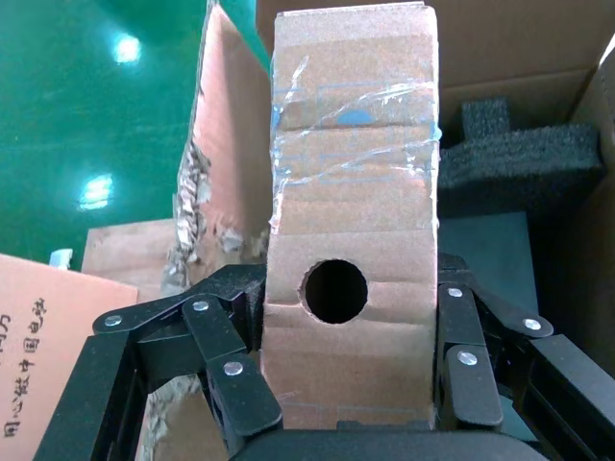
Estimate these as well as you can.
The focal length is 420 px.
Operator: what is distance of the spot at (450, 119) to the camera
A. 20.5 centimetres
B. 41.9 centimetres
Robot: B. 41.9 centimetres
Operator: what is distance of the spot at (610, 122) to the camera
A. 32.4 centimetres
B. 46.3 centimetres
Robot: A. 32.4 centimetres
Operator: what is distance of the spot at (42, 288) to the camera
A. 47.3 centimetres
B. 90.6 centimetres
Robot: B. 90.6 centimetres
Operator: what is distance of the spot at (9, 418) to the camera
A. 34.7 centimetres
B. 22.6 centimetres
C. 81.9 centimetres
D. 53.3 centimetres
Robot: C. 81.9 centimetres
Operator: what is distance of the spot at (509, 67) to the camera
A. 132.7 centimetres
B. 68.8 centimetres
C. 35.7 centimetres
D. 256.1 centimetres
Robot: C. 35.7 centimetres
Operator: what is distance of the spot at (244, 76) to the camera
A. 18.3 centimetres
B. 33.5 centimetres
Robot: B. 33.5 centimetres
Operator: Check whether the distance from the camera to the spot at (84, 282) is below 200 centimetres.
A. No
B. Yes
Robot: B. Yes
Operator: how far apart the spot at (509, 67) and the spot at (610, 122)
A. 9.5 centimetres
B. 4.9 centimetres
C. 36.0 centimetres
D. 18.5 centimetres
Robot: A. 9.5 centimetres
